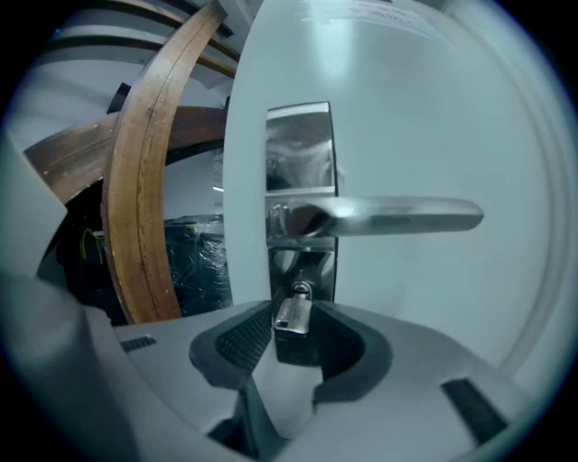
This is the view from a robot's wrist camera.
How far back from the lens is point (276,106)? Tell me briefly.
About 111 millimeters from the camera.
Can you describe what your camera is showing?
My gripper is holding a small silver object at the metal plate below a lever handle on a white door, with curved wooden beams and dark wrapped items off to the left.
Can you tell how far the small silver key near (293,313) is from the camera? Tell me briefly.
Maybe 102 millimeters.
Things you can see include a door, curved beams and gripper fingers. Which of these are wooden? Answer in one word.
Beams
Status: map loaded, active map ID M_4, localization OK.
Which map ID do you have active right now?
M_4
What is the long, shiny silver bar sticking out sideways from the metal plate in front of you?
A door handle
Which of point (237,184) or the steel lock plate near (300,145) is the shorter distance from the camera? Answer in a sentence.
It's the steel lock plate near (300,145).
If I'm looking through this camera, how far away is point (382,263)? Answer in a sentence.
The depth is 108 millimeters.
